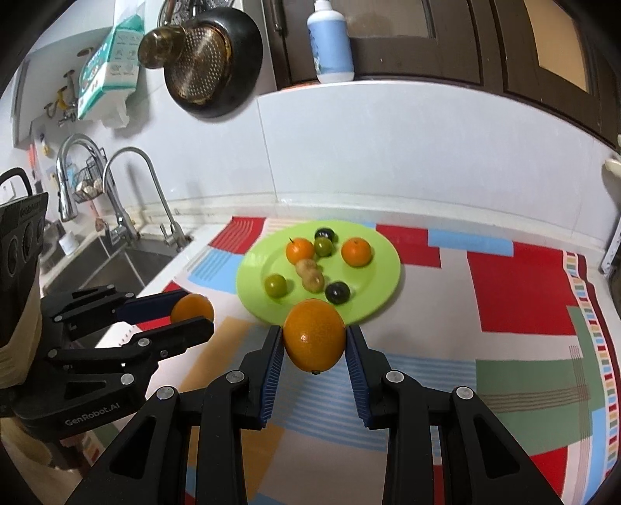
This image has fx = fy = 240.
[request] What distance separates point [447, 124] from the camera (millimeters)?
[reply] around 252 millimeters
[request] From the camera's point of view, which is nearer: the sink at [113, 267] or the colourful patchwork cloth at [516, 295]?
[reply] the colourful patchwork cloth
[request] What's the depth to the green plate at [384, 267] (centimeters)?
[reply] around 29.7 centimeters
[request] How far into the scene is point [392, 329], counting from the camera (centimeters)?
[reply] around 24.1 centimeters
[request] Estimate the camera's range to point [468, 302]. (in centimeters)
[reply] around 24.9 centimeters
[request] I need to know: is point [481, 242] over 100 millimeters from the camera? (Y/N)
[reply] Y
